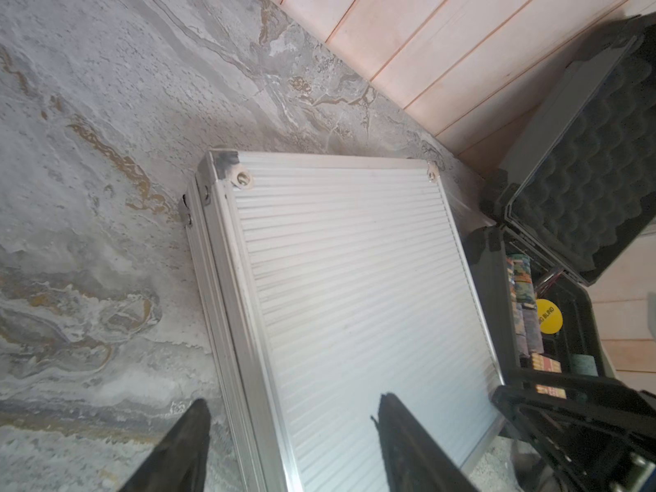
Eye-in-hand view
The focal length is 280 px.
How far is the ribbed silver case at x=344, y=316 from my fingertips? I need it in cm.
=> 6.1 cm
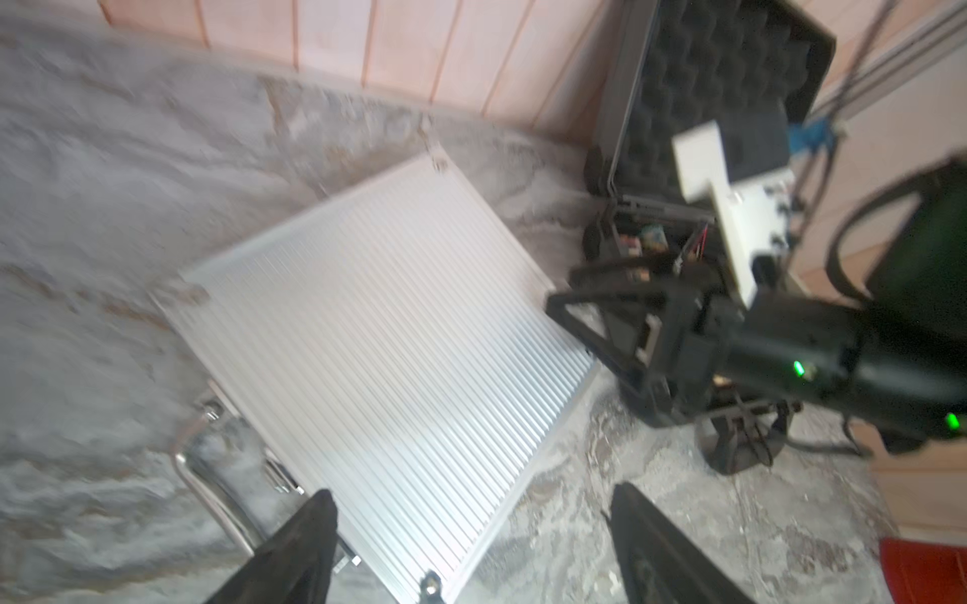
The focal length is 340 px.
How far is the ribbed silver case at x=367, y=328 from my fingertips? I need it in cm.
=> 12.4 cm
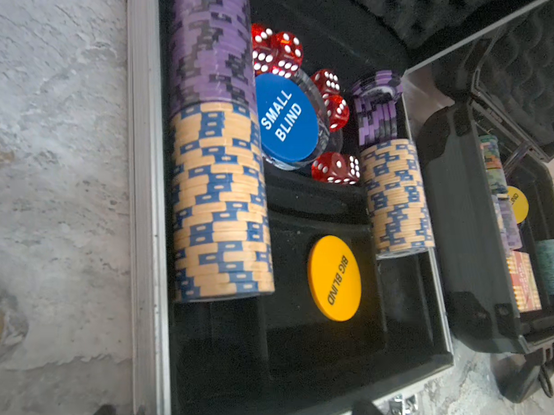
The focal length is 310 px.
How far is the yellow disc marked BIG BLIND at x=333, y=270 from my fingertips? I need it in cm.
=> 10.9 cm
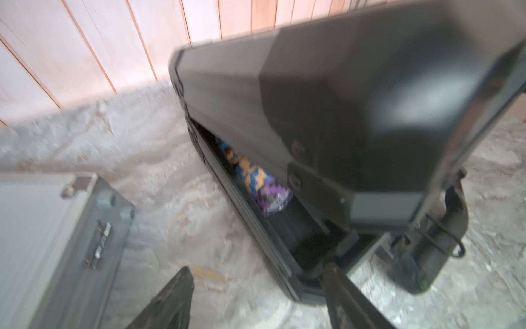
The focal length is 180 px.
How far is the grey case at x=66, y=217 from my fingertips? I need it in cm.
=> 13.4 cm
